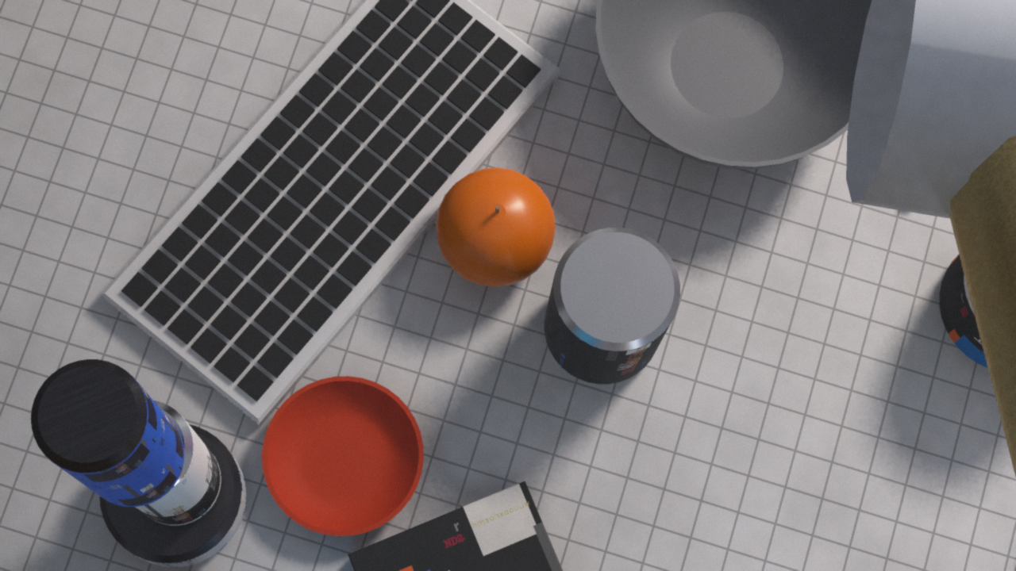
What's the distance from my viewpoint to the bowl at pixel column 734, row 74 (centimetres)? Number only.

121.1

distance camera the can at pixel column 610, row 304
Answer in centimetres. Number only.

106.1

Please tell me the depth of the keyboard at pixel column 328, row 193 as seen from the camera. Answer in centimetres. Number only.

117.2

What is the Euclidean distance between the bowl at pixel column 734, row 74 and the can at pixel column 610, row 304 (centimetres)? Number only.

23.0

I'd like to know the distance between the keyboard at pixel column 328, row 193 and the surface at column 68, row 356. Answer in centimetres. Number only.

19.2

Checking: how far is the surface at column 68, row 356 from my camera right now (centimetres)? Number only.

115.5

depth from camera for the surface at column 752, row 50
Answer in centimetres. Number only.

121.5

